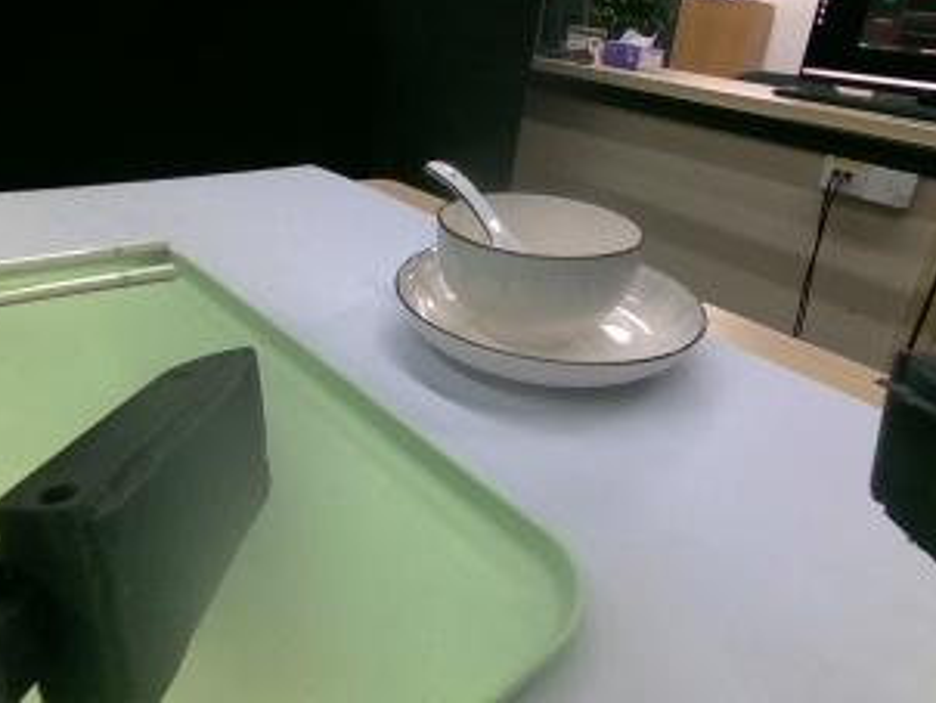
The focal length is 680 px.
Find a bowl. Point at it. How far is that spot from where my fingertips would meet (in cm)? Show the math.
Where the fingertips would meet: pixel (561, 369), depth: about 11.2 cm
Bowl: pixel (543, 292), depth: about 33.4 cm
Forward = object depth - fingertip depth = 33.4 - 11.2 = 22.2 cm
Right of the fingertips: about 0.9 cm
Down from the fingertips: about -2.5 cm
Total distance = sqrt(forward^2 + right^2 + down^2) = sqrt(22.2^2 + 0.9^2 + (-2.5)^2) = 22.4 cm
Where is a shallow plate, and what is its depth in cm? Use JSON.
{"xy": [584, 366], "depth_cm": 32.2}
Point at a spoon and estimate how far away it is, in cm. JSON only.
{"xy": [450, 178], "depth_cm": 39.8}
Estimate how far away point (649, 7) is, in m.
3.459
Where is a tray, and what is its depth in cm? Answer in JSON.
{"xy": [401, 593], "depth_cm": 21.8}
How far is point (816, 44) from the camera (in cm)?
178.0
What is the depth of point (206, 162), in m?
0.926
